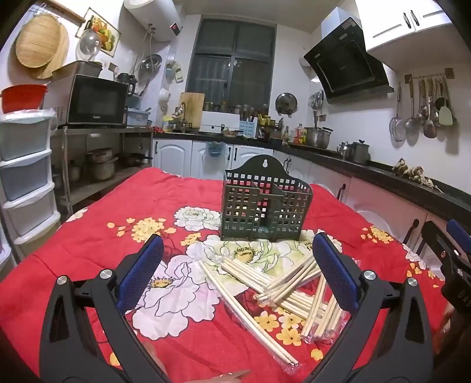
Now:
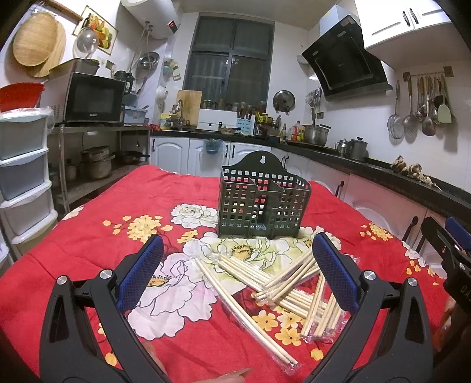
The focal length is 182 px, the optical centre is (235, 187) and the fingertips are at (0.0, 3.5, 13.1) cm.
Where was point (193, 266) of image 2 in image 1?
[197, 268]
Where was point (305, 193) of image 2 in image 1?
[306, 196]
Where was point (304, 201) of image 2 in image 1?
[306, 204]
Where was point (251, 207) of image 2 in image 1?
[253, 210]
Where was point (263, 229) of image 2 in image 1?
[265, 231]
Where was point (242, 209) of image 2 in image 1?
[244, 212]
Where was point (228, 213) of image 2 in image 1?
[231, 216]
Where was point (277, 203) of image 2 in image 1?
[279, 206]
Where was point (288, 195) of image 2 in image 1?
[290, 198]
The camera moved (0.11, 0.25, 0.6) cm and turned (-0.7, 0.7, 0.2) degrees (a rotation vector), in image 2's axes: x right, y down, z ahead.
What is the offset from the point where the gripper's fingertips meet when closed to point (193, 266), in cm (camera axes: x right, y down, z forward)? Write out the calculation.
In image 1: (197, 268)
Lens distortion: small
Without the rotation = (197, 268) rotated by (0.7, -0.7, -0.2) degrees = (195, 266)
Disparity in x = 195 - 193 = 2 px, too small to triangulate
Depth ≈ 24.0 cm
Right of the camera ≈ -6.0 cm
Down from the camera ≈ 11.4 cm
From the fingertips = (right, down, depth) - fingertips = (-6.0, 11.4, 24.0) - (0.0, 3.5, 13.1) = (-6.0, 7.9, 10.9) cm
Between the fingers? no
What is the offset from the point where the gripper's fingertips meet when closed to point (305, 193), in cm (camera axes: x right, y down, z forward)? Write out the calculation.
In image 1: (306, 196)
Lens distortion: small
Without the rotation = (306, 196) rotated by (0.7, -0.7, -0.2) degrees = (303, 193)
Disparity in x = 303 - 305 = -2 px, too small to triangulate
Depth ≈ 34.0 cm
Right of the camera ≈ 13.8 cm
Down from the camera ≈ 1.1 cm
From the fingertips = (right, down, depth) - fingertips = (13.8, 1.1, 34.0) - (0.0, 3.5, 13.1) = (13.8, -2.4, 20.9) cm
Between the fingers? no
